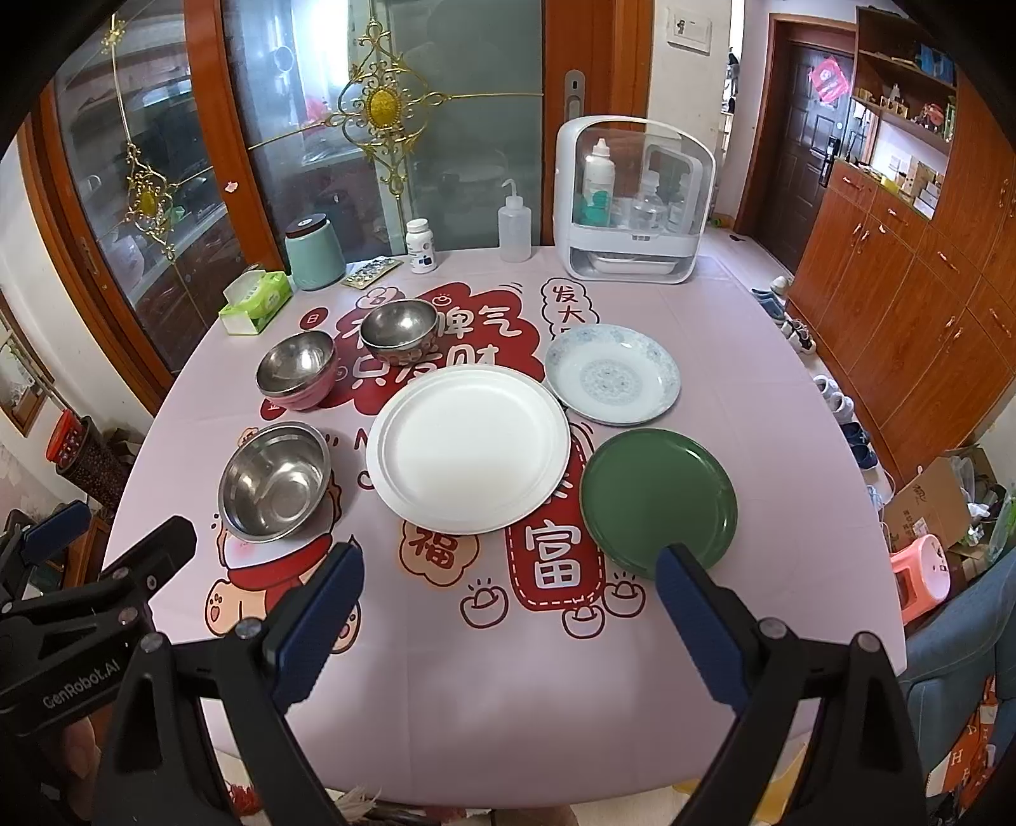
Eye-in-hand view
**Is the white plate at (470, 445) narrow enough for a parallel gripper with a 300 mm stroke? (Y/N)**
Y.

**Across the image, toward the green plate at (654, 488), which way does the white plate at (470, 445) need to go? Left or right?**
Right.

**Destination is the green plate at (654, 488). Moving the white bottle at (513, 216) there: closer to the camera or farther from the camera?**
Closer.

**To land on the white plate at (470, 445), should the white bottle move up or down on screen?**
Down.

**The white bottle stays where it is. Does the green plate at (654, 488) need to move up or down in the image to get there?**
Up.

